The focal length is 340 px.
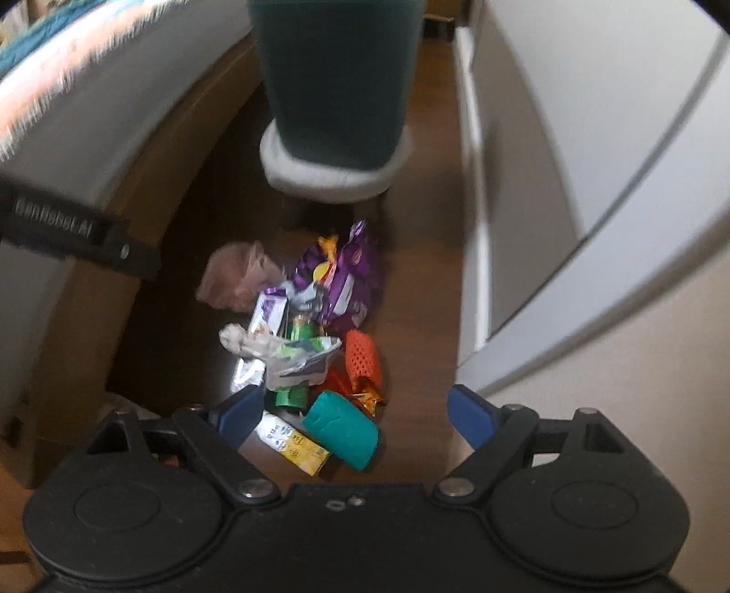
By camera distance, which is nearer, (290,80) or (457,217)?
(290,80)

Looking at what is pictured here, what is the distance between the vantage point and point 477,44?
0.68m

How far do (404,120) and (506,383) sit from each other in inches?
16.28

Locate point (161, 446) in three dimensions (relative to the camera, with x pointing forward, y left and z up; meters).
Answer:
(0.077, 0.056, -0.036)

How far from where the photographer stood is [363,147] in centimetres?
47.5

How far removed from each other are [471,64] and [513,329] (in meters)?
0.89

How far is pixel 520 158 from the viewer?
407 mm

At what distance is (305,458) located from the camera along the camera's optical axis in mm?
444

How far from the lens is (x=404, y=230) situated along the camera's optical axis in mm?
677

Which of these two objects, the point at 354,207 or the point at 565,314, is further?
the point at 354,207

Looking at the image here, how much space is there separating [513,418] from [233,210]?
2.426 feet

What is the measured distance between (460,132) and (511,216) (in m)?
0.52

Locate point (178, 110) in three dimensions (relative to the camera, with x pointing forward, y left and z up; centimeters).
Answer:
(43.2, 31.0, 34.4)

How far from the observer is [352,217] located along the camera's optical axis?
0.65 meters

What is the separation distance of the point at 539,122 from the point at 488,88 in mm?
350

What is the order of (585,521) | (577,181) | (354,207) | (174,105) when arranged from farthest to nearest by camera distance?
(354,207)
(174,105)
(577,181)
(585,521)

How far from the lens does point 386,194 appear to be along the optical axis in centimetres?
71.2

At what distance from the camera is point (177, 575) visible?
33mm

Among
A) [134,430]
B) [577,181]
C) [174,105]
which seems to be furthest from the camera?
[174,105]

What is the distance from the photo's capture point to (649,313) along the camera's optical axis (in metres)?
0.16

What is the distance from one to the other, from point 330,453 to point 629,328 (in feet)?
1.45

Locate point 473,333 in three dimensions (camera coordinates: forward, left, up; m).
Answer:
(0.520, -0.177, -0.029)

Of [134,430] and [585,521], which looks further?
[134,430]
